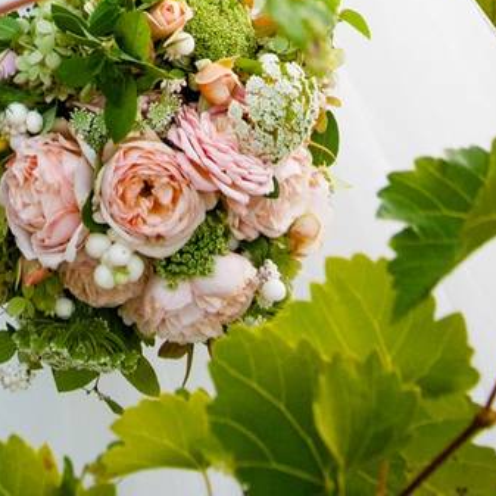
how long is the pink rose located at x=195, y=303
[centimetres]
8.5 cm
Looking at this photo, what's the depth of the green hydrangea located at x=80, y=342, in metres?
1.423 m
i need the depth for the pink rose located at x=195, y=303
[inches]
55.1 in
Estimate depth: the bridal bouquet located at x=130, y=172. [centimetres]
137.4 cm
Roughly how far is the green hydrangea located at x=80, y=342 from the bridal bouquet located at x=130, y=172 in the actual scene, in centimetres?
12.3 cm
